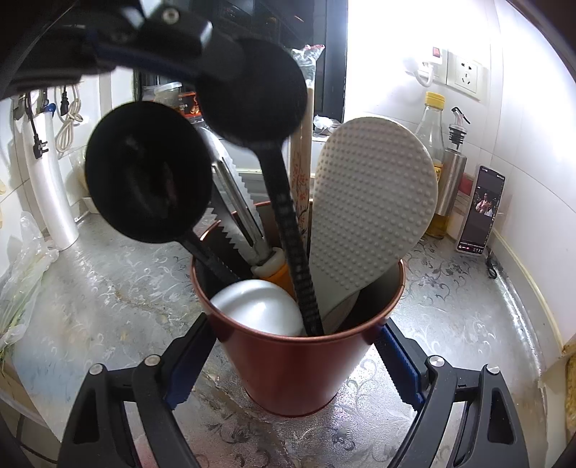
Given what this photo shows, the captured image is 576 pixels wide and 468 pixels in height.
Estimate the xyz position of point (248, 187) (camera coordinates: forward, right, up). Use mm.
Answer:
(445, -93, 137)

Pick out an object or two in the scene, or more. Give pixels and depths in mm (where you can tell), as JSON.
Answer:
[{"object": "red cup", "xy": [299, 364], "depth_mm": 77}, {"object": "worktop", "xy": [108, 281], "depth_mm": 245}, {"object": "black spoon", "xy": [252, 94]}, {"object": "white rice paddle", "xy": [371, 202], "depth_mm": 84}]

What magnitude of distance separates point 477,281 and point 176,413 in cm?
43.7

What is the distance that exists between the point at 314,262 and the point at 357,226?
0.029 meters

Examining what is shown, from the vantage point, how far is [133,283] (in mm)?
247

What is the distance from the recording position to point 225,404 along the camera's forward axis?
14.9cm

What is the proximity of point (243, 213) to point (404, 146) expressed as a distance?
0.254 ft

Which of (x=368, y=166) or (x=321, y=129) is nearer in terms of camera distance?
(x=368, y=166)

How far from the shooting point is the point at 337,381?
107mm

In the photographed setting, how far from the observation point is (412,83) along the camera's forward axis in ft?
0.878

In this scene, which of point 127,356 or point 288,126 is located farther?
point 127,356

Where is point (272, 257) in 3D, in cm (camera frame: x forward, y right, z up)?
(11.9, -1.1, -0.3)

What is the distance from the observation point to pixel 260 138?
65mm

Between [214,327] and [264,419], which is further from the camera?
[264,419]

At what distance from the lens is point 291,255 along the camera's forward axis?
86 millimetres

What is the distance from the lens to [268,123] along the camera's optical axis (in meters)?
0.063

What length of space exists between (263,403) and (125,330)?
18.1 centimetres

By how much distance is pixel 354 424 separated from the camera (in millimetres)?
138
